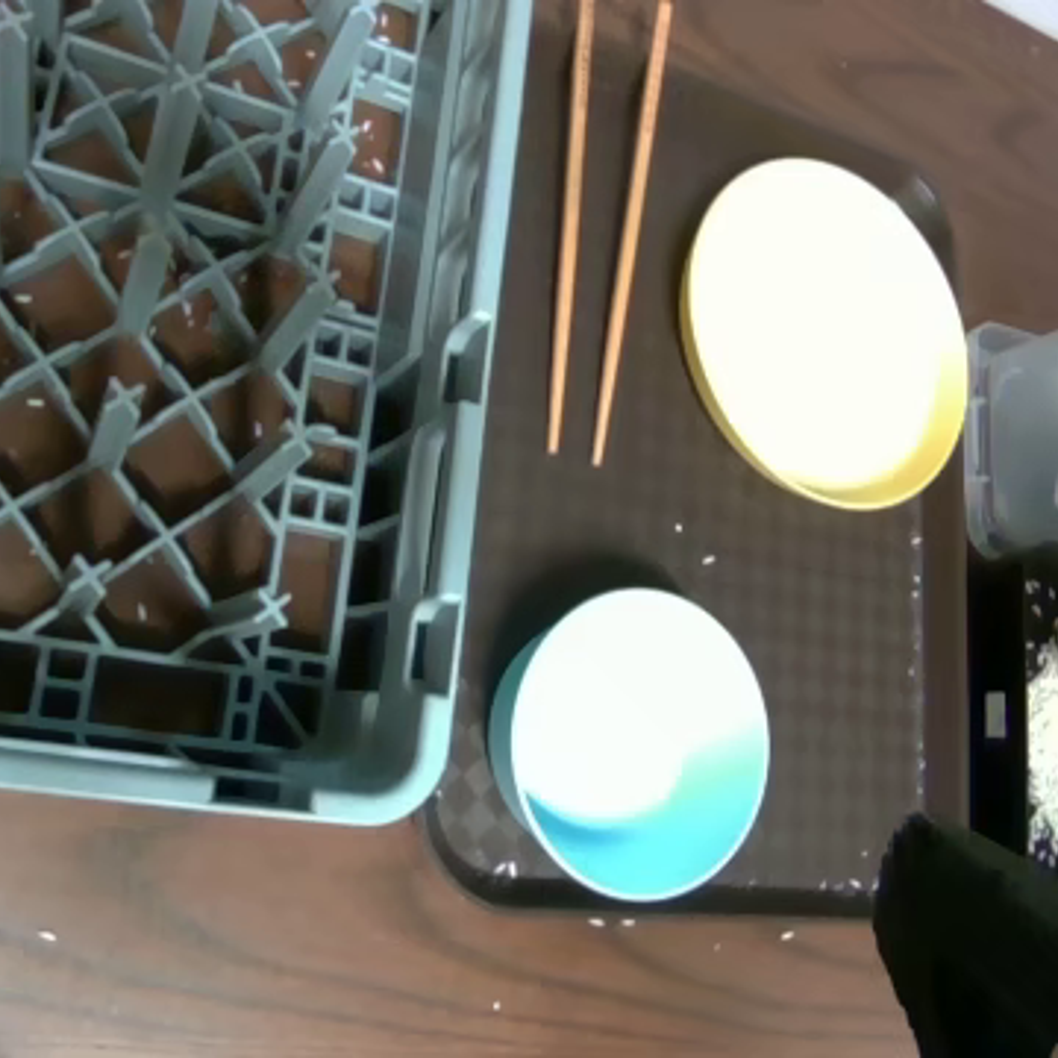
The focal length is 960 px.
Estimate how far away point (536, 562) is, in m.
0.42
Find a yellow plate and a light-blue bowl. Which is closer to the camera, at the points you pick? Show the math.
Yellow plate: at (821, 318), depth ≈ 50.0 cm
Light-blue bowl: at (645, 856), depth ≈ 38.9 cm
Comparison: 38.9 < 50.0
Closer: light-blue bowl
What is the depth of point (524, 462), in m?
0.42
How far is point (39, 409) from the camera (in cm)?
34.6
